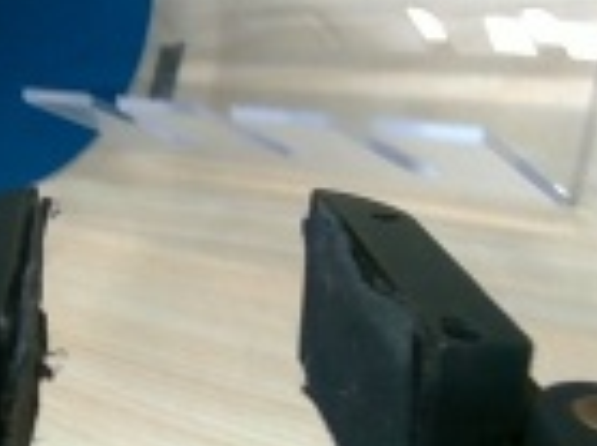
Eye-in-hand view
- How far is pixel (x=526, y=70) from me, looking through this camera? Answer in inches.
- 10.7 in
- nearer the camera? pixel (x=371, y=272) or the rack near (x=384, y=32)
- pixel (x=371, y=272)
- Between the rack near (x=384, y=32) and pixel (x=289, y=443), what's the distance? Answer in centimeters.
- 12.7 cm
